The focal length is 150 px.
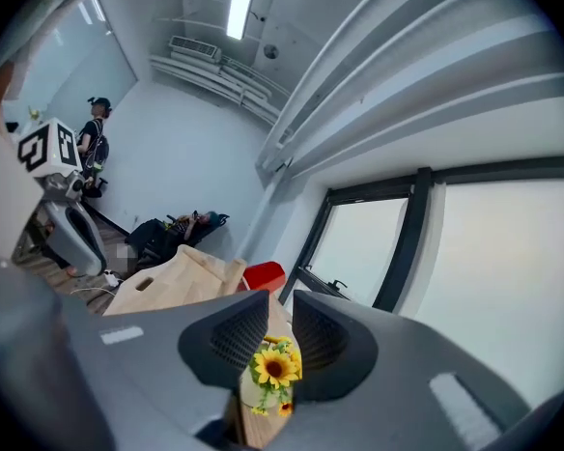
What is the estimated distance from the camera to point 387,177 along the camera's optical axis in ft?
2.804

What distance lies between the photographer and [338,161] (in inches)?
39.48

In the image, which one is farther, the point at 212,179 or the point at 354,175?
the point at 212,179

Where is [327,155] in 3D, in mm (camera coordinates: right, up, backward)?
(439, 670, -1269)

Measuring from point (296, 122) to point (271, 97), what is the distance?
2.023 feet

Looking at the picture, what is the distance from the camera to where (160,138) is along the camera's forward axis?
1703 mm

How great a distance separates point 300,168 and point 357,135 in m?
0.946

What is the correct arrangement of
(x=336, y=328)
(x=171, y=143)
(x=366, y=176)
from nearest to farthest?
(x=336, y=328)
(x=366, y=176)
(x=171, y=143)

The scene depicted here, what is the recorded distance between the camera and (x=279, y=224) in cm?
155.0

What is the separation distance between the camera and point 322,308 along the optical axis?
0.262ft

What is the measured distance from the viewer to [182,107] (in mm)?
1751

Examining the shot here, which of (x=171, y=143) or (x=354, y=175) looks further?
(x=171, y=143)

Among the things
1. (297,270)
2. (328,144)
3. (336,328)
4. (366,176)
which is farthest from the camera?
(297,270)

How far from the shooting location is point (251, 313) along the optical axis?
0.085 meters

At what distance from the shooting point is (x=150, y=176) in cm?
171.9

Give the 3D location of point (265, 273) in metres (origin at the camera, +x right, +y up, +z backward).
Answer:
(-0.027, -0.079, -0.232)

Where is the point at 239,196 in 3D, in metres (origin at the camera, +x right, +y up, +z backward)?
(-0.671, 0.460, -2.247)

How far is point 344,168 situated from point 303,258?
87.9 cm

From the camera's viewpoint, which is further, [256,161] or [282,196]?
[256,161]

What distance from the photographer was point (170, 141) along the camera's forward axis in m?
1.771

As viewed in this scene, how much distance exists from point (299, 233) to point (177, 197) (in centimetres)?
189.3

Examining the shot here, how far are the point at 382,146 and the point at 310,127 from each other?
599mm

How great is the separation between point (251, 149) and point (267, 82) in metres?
1.108
